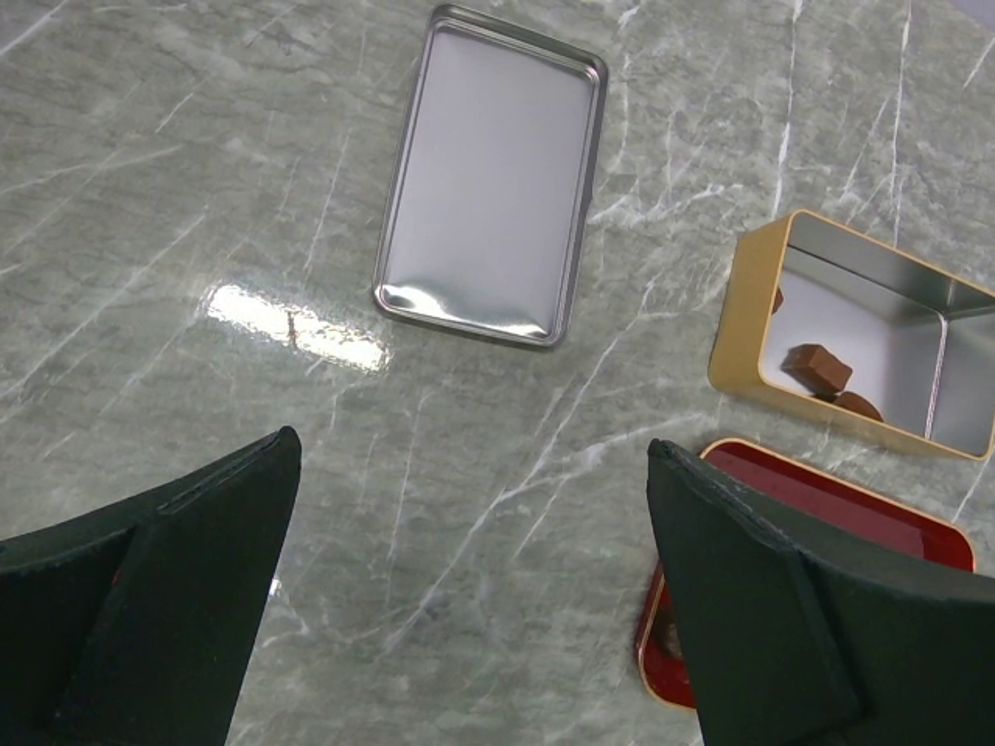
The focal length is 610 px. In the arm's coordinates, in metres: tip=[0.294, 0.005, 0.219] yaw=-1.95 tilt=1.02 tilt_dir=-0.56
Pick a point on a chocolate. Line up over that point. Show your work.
Chocolate: at (813, 366)
Going straight down, the gripper lands at: (384, 446)
Gap right in the image: about 0.281 m
Gap up in the image: about 0.055 m
Image right, in the arm's axes = (cos(yaw), sin(yaw)) = (cos(-1.95), sin(-1.95)) = (-0.370, -0.929)
Image up, in the arm's axes = (-sin(yaw), cos(yaw)) = (0.929, -0.370)
Move = gap right * image right + gap up * image up = 0.281 * (-0.370, -0.929) + 0.055 * (0.929, -0.370) = (-0.053, -0.281) m
Target = tip + move = (0.294, 0.005) + (-0.053, -0.281) = (0.241, -0.276) m
Length of the move = sqrt((-0.053)^2 + (-0.281)^2) = 0.286 m
Already lined up (within 0.02 m)? 0.286 >= 0.02, so no
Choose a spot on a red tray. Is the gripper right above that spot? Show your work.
Red tray: at (872, 516)
Going straight down, the gripper lands at: (384, 446)
Gap right in the image: about 0.344 m
Gap up in the image: about -0.048 m
Image right, in the arm's axes = (cos(yaw), sin(yaw)) = (cos(-1.95), sin(-1.95)) = (-0.370, -0.929)
Image up, in the arm's axes = (-sin(yaw), cos(yaw)) = (0.929, -0.370)
Move = gap right * image right + gap up * image up = 0.344 * (-0.370, -0.929) + (-0.048) * (0.929, -0.370) = (-0.172, -0.302) m
Target = tip + move = (0.294, 0.005) + (-0.172, -0.302) = (0.122, -0.297) m
Length of the move = sqrt((-0.172)^2 + (-0.302)^2) = 0.348 m
Lined up (within 0.02 m)? 0.348 >= 0.02, so no
